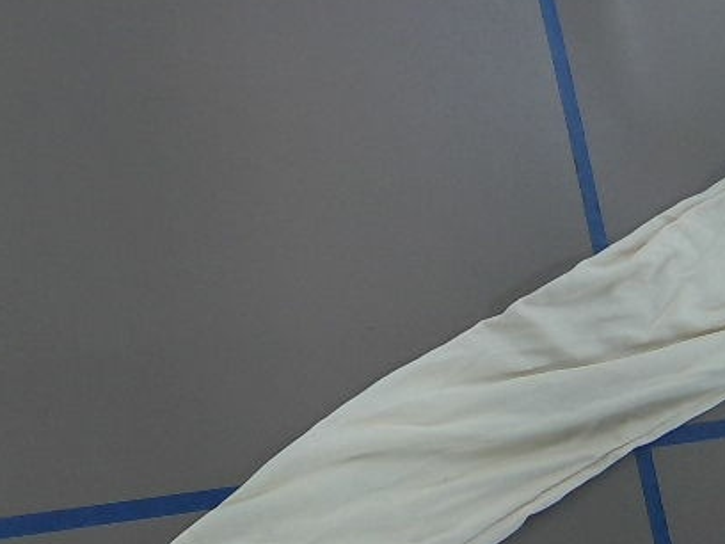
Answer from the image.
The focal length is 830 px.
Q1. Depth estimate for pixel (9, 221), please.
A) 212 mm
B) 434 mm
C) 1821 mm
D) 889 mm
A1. B

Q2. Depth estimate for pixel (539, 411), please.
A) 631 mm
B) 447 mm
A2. B

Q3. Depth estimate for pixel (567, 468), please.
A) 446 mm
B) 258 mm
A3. A

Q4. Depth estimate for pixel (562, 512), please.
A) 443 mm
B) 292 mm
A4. A

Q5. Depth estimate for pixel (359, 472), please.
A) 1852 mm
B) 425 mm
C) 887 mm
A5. B

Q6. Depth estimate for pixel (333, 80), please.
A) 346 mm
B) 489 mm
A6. B

